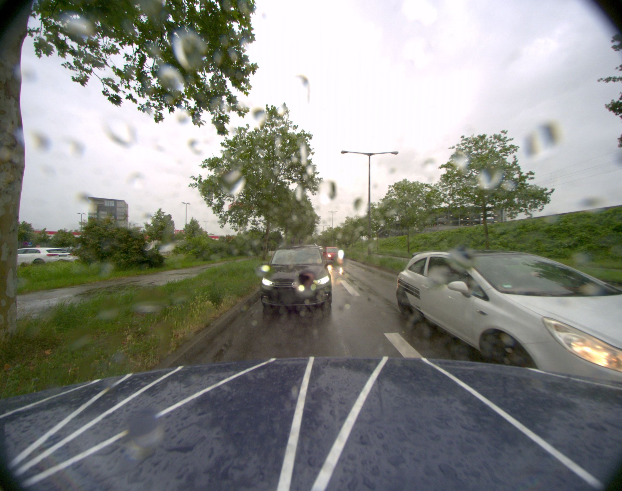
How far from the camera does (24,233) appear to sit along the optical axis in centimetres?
3223

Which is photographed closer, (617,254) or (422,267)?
(422,267)

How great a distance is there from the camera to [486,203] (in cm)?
1821

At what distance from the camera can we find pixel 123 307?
468 centimetres

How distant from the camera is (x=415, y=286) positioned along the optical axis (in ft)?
13.5

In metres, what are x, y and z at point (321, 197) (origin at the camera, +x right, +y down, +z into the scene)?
(0.79, -4.14, 18.01)

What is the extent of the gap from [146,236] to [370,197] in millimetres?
17705

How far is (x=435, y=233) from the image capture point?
56489 millimetres

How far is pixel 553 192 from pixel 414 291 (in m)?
21.0

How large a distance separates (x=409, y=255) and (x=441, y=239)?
25180mm

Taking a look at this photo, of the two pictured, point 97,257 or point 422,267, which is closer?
point 422,267

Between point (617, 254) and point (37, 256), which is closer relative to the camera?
point (37, 256)

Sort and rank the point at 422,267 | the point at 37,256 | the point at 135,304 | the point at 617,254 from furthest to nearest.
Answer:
the point at 617,254, the point at 37,256, the point at 135,304, the point at 422,267

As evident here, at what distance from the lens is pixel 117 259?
1264 cm

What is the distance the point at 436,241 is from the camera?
165 feet

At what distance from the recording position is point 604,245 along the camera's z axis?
20.1m

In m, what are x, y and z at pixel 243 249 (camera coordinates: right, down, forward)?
(-10.22, 0.18, 32.55)

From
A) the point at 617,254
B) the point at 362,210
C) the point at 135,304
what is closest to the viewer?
the point at 135,304

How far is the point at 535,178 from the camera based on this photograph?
14.6 m

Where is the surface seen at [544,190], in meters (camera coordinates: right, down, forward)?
(16.40, -4.06, 15.39)

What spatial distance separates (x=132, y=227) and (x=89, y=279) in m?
4.59

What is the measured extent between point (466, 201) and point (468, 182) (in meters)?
1.83

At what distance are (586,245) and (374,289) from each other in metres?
27.4
